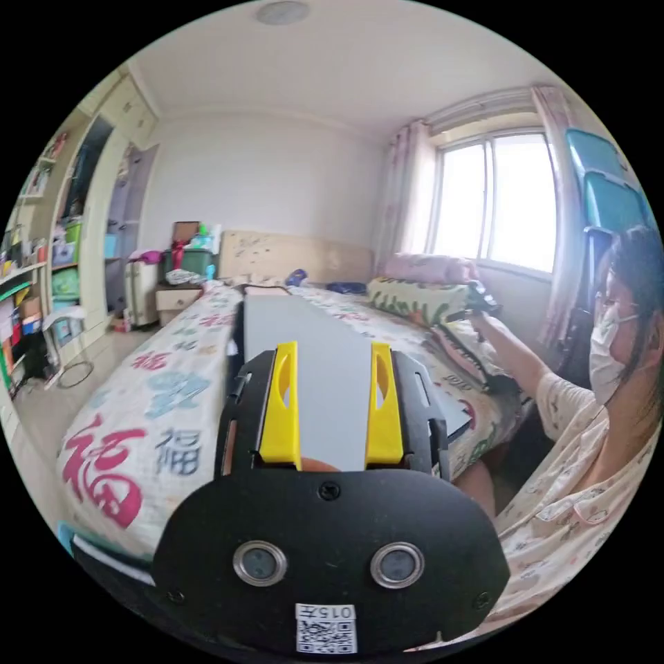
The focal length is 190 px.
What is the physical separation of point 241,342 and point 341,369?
1.440 ft

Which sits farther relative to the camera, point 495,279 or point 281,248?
point 281,248

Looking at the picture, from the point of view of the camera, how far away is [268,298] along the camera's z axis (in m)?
1.695

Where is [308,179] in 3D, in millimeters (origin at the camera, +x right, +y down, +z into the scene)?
(-416, -2482, 2426)

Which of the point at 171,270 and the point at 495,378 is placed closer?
the point at 495,378

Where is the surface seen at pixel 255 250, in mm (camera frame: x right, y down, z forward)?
(-1169, -1295, 2542)

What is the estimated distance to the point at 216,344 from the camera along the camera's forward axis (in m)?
0.706

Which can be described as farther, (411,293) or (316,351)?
(411,293)

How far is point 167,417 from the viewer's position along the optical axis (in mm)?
333

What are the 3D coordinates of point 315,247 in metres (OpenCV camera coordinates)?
(-0.322, -1.429, 2.872)

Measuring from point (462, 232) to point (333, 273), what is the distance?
2.048m

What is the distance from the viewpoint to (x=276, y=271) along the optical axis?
2734mm

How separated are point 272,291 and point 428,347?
5.733 ft

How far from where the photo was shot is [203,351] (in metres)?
0.650

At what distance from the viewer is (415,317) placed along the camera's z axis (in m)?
1.539

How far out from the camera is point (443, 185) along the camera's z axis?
206.8 centimetres

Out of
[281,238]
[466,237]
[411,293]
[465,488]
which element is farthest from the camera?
[281,238]

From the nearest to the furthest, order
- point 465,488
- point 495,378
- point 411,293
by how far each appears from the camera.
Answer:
1. point 465,488
2. point 495,378
3. point 411,293

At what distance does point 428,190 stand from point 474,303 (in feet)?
6.841

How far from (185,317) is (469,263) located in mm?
2109

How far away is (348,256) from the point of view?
123.27 inches

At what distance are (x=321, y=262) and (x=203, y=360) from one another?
2.727m

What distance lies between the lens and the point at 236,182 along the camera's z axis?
208.7cm
